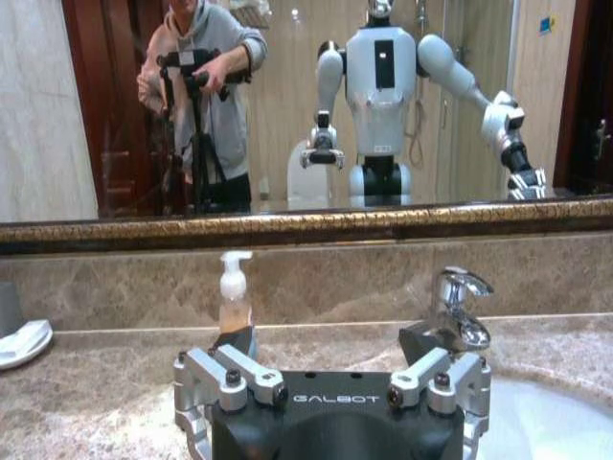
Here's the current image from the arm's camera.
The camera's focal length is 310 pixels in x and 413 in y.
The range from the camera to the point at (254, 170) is 268 cm.
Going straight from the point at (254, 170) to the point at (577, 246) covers 238 cm.
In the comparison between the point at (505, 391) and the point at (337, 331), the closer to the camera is the point at (505, 391).
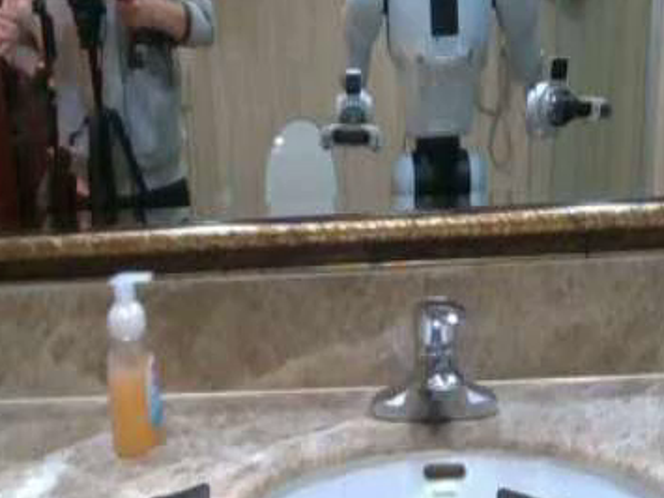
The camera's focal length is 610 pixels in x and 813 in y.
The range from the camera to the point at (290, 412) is 73 cm.
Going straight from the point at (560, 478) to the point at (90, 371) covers 58 cm.
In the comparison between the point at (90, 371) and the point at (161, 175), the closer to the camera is the point at (90, 371).
